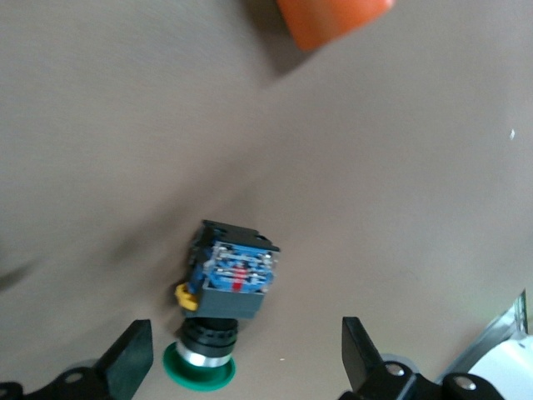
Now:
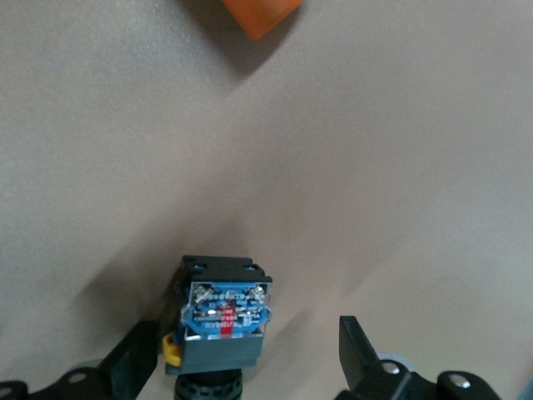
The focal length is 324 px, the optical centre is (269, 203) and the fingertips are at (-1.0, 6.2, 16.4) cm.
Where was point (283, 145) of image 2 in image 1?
[301, 139]
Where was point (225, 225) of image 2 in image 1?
[241, 198]
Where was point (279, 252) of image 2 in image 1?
[280, 228]
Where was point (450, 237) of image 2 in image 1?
[415, 238]
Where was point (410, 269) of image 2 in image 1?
[378, 259]
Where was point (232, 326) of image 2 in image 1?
[241, 283]
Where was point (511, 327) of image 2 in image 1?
[446, 320]
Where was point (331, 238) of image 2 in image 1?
[323, 223]
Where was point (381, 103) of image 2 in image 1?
[383, 116]
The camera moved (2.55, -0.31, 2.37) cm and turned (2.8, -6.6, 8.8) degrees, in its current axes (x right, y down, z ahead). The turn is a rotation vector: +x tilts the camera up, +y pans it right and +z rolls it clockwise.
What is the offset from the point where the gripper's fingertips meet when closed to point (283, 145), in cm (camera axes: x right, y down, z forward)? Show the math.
In image 1: (301, 139)
Lens distortion: small
Without the rotation = (301, 139) rotated by (-2.8, 6.6, -8.8) degrees = (330, 147)
Parallax in x = 330 − 283 = 47 px
Pixels from centre = 330 − 269 = 61 px
Depth = (focal length × move right − pixels from centre × move ahead) ÷ parallax = (324 × 2.55 − 61 × 2.37) ÷ 47 = (826.2 − 144.57) ÷ 47 = 681.63 ÷ 47 = 14.5 cm
Right of the camera = (x − centre x) × depth ÷ focal length = (283 − 269) × 14.5 ÷ 324 = 0.6 cm
Down from the camera = (y − centre y) × depth ÷ focal length = (145 − 203) × 14.5 ÷ 324 = -2.6 cm
Offset = (right, down, depth) − fingertips = (0.6, -2.6, 14.5) − (-1.0, 6.2, 16.4) = (1.6, -8.8, -1.9) cm
Would the fingertips close on that exact spot? no
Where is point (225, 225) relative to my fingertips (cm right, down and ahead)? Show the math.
In image 1: (241, 198)
Lens distortion: small
Without the rotation = (241, 198) rotated by (-2.8, 6.6, -8.8) degrees = (279, 215)
Parallax in x = 279 − 225 = 54 px
Pixels from centre = 279 − 269 = 10 px
Depth = (focal length × move right − pixels from centre × move ahead) ÷ parallax = (324 × 2.55 − 10 × 2.37) ÷ 54 = (826.2 − 23.7) ÷ 54 = 802.5 ÷ 54 = 14.9 cm
Right of the camera = (x − centre x) × depth ÷ focal length = (225 − 269) × 14.9 ÷ 324 = -2.0 cm
Down from the camera = (y − centre y) × depth ÷ focal length = (225 − 203) × 14.9 ÷ 324 = 1.0 cm
Offset = (right, down, depth) − fingertips = (-2.0, 1.0, 14.9) − (-1.0, 6.2, 16.4) = (-1.0, -5.2, -1.5) cm
Would the fingertips close on that exact spot? no
